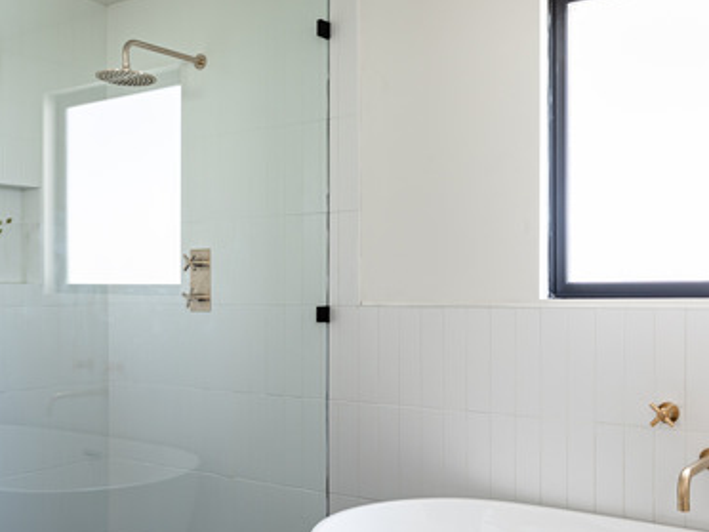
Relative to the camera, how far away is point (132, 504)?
2.36 m

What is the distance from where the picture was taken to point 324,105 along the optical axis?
314 cm

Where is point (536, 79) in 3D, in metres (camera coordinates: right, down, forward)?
(0.57, -0.59, 2.70)

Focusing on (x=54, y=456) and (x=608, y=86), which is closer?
(x=54, y=456)

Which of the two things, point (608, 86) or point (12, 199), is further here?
point (608, 86)

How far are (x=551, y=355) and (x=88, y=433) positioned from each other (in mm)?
1403

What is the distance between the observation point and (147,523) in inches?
94.7

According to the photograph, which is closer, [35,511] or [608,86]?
[35,511]

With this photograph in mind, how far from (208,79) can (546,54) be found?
3.52 ft

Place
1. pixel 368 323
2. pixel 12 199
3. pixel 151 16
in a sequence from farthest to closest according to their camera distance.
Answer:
pixel 368 323 → pixel 151 16 → pixel 12 199

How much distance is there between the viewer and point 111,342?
7.49ft

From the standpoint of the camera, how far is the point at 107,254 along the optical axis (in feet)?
7.49

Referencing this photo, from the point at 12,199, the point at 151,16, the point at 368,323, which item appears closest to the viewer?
the point at 12,199

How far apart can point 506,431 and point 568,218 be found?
719 millimetres

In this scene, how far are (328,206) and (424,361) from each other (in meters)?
0.69

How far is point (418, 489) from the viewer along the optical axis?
289 centimetres

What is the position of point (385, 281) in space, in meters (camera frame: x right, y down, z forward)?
(0.11, 0.06, 3.01)

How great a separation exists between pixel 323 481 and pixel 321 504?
8cm

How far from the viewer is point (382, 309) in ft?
9.85

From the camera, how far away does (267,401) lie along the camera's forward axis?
113 inches

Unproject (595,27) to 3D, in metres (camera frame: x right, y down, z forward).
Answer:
(0.77, -0.76, 2.74)

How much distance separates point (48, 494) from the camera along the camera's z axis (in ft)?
7.00

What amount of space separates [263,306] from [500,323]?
786 mm
